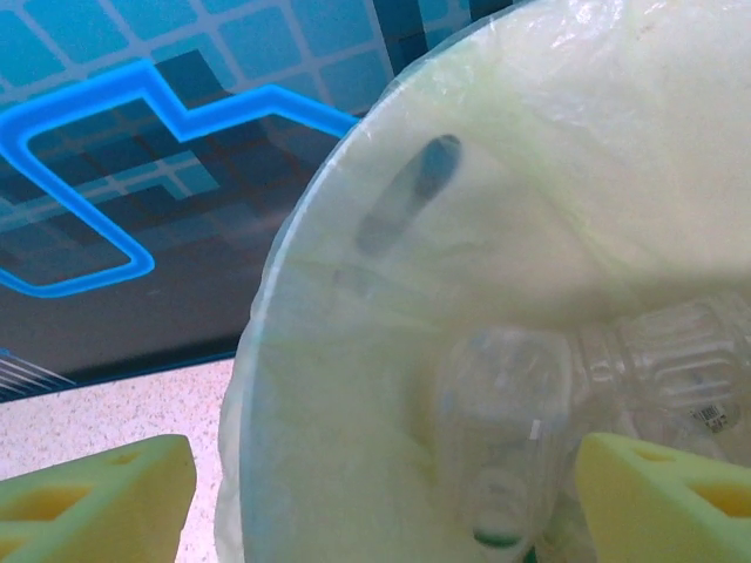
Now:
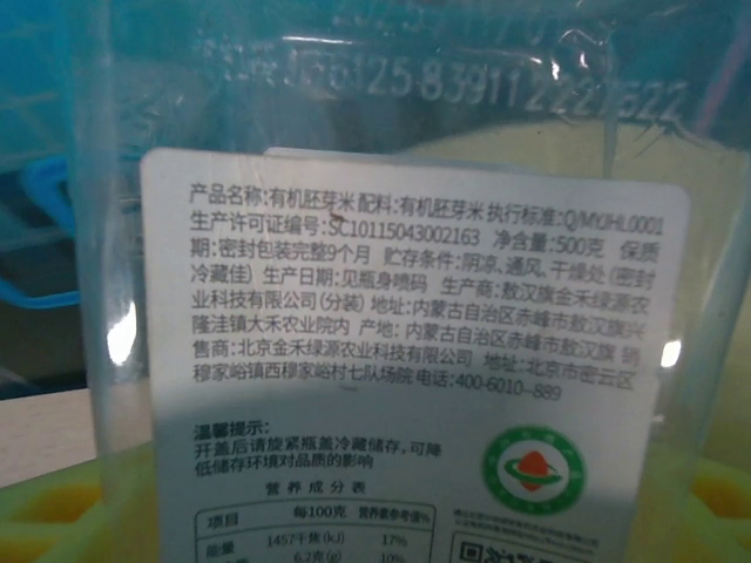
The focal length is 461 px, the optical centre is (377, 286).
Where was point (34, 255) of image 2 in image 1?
[31, 235]
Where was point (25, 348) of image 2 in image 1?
[51, 341]
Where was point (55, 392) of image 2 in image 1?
[93, 384]
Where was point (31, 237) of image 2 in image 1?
[21, 214]
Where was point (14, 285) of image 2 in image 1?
[20, 272]
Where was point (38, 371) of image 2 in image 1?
[71, 363]
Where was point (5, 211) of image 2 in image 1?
out of view
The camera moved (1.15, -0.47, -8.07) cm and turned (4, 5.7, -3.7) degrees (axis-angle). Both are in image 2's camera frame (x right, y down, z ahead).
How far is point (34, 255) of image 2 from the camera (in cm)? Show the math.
In image 1: (31, 235)
Lens distortion: small
Corrected for the turn = (31, 235) rotated by (-4, -5.7, 3.7) degrees = (-40, 239)
Shift in x = -40 - 34 = -74 px
Pixels from centre = -40 - 377 = -417 px
Depth = (focal length · move right - pixels from centre · move ahead) / shift = (461 · 1.15 - (-417) · (-8.07)) / (-74) = (530.15 - 3365.19) / (-74) = -2835.04 / (-74) = 38.3 cm
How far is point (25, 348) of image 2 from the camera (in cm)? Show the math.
In image 1: (51, 341)
Lens distortion: small
Corrected for the turn = (51, 341) rotated by (-4, -5.7, 3.7) degrees = (-31, 355)
Shift in x = -31 - 25 = -56 px
Pixels from centre = -31 - 377 = -408 px
Depth = (focal length · move right - pixels from centre · move ahead) / shift = (461 · 1.15 - (-408) · (-8.07)) / (-56) = (530.15 - 3292.56) / (-56) = -2762.41 / (-56) = 49.3 cm
